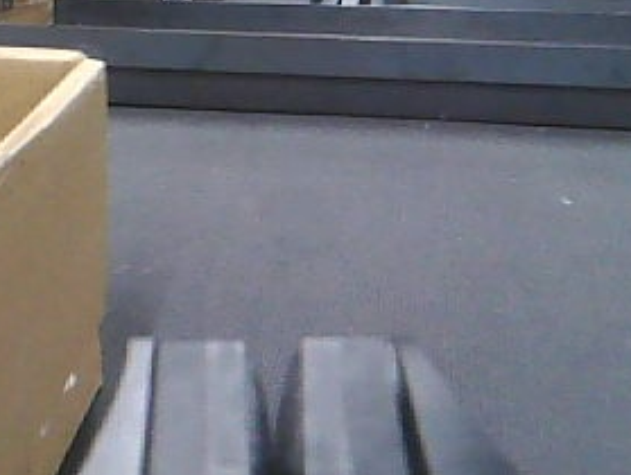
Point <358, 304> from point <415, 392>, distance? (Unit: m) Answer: ~0.637 m
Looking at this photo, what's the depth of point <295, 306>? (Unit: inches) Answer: ~28.9 in
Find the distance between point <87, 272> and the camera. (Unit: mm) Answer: ~582 mm
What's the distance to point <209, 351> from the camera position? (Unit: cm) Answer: ~10.6 cm
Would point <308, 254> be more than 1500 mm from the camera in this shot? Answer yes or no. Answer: No
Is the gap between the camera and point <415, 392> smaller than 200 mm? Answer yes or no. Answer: Yes
